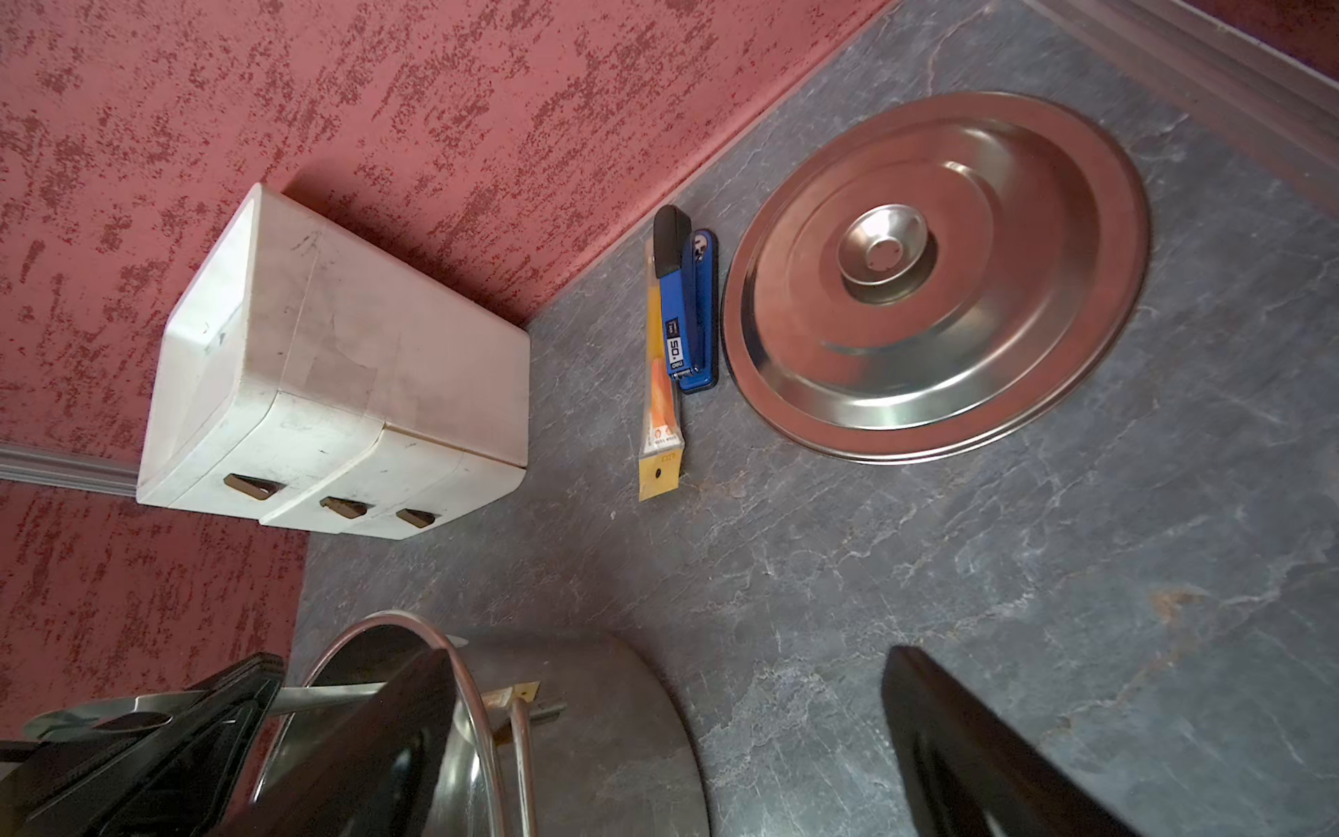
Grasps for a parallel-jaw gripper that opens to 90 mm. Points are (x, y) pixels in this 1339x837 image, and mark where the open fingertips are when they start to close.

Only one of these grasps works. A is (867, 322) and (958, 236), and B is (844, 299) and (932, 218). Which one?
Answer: B

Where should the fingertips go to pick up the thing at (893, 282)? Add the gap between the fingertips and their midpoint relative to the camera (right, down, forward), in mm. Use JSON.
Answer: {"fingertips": [[824, 281], [954, 228]], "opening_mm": 83, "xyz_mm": [154, -98, 322]}

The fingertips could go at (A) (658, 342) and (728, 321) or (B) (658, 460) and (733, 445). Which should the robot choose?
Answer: A

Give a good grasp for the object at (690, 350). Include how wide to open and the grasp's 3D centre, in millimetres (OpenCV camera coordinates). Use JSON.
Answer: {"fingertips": [[642, 366], [720, 349]], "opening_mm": 82, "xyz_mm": [15, -42, 411]}

